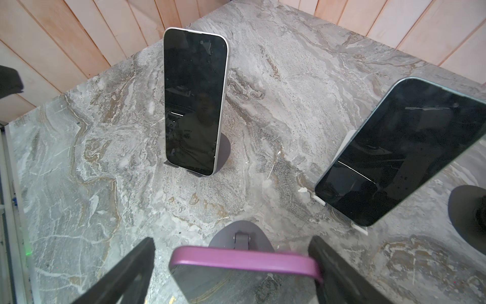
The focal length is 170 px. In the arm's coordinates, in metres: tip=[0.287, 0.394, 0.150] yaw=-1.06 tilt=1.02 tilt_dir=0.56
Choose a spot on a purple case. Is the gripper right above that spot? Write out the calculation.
Purple case: pixel (244, 260)
Spot straight below the gripper: (229, 245)
Error right in the image ≈ 0.009 m
Error up in the image ≈ -0.007 m
Image right, in the arm's axes = (cos(yaw), sin(yaw)) = (cos(-1.06), sin(-1.06)) = (0.489, -0.872)
Image up, in the arm's axes = (-sin(yaw), cos(yaw)) = (0.872, 0.489)
Move = error right * image right + error up * image up = 0.009 * (0.489, -0.872) + (-0.007) * (0.872, 0.489) = (-0.002, -0.011) m
Target = tip + move = (0.287, 0.394) + (-0.002, -0.011) = (0.285, 0.383) m
Length of the move = sqrt((-0.002)^2 + (-0.011)^2) = 0.011 m
Lined up (within 0.02 m)? 0.011 < 0.02, so yes
